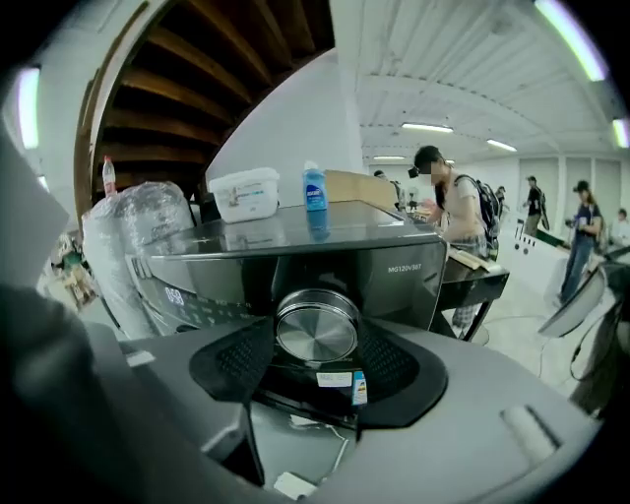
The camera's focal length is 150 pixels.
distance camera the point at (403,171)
About 429.4 cm
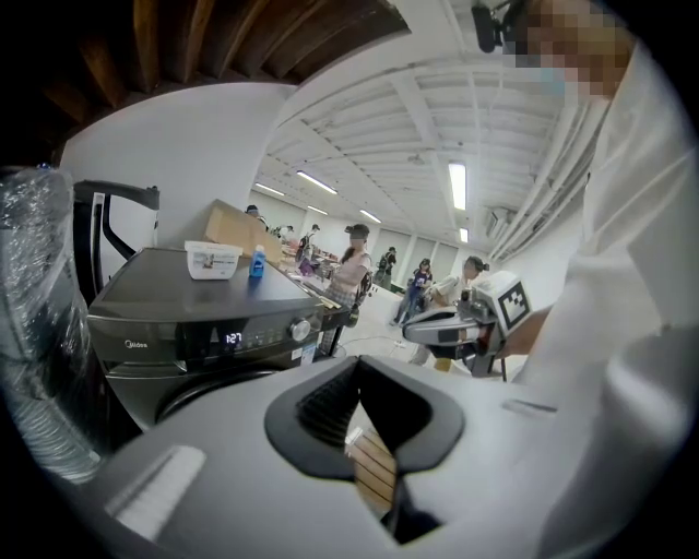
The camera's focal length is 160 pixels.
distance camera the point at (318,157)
About 301.5 cm
